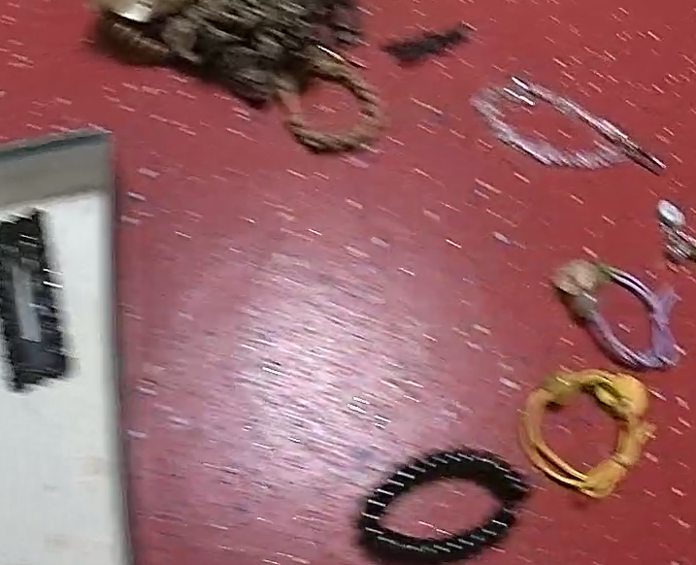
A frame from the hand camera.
- How far from the camera would you say pixel 50,194 is?
- 244 mm.
- how far away is pixel 656,538 from pixel 50,194
- 302 mm.
- What's the depth to pixel 418,144?
- 287 mm.
- Checking: how far is pixel 456,385 from my camera right now?
- 229 mm.
- farther from camera: pixel 656,538 or pixel 261,147?
- Pixel 261,147.
